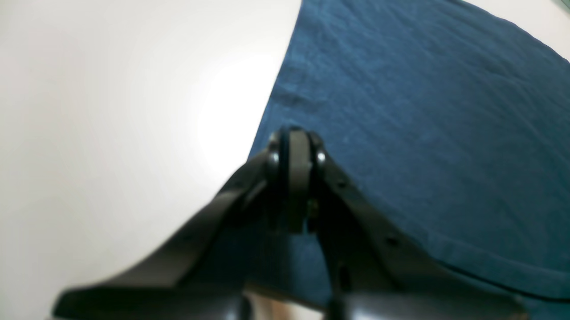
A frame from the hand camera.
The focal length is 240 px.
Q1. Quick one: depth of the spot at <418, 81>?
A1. Around 0.226 m

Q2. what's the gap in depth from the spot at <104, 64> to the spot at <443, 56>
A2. Around 0.063 m

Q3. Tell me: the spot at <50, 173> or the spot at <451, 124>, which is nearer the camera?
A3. The spot at <50, 173>

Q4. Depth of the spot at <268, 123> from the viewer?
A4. Around 0.181 m

